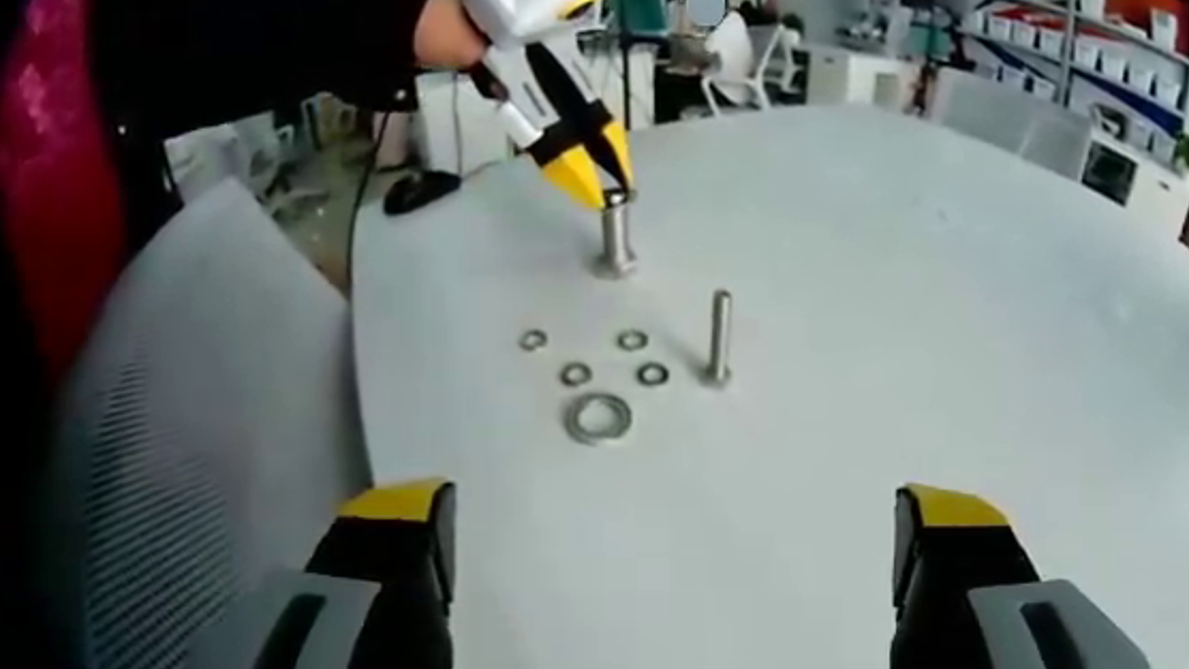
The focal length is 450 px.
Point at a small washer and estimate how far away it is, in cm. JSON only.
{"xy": [582, 402], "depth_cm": 24.6}
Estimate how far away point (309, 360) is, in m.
0.250
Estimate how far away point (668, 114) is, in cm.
236.4
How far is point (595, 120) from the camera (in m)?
0.308
